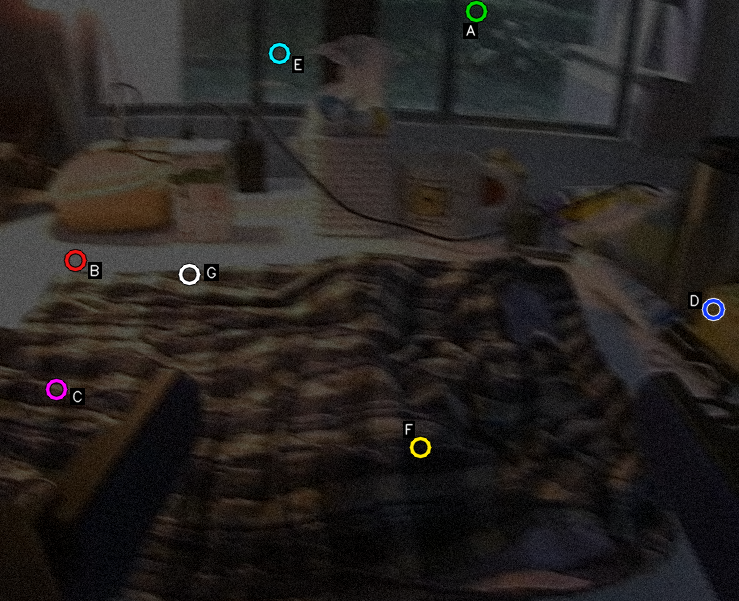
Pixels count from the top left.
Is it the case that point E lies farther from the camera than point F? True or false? true
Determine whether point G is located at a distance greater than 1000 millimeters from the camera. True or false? false
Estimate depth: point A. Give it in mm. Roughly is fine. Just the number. 1963
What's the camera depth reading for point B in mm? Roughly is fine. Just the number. 530
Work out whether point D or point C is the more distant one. point D
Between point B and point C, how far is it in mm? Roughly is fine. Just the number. 254
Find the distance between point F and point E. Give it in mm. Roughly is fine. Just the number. 2132
